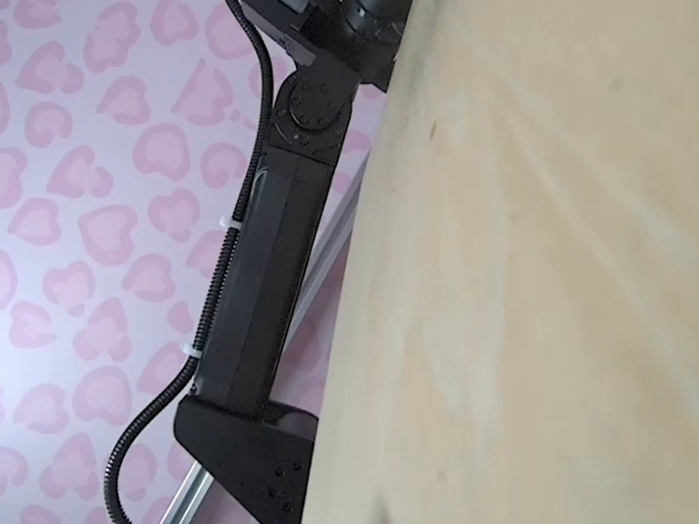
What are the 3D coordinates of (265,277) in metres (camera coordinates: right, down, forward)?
(-0.061, 0.009, 0.482)

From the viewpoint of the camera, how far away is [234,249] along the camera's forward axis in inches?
19.00

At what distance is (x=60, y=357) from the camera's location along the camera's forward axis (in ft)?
2.685

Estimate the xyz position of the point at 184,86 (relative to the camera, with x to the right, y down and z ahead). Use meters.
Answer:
(-0.210, -0.211, 0.820)

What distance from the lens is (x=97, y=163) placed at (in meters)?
0.818

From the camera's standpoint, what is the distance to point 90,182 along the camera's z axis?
0.818 m

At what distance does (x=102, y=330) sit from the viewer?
2.693 feet

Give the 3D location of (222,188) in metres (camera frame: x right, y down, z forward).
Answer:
(-0.160, -0.090, 0.825)

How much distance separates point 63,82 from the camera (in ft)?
2.668

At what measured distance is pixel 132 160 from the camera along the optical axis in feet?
2.688

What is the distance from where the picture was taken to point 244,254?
48.1 cm

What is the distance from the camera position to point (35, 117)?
2.667 ft
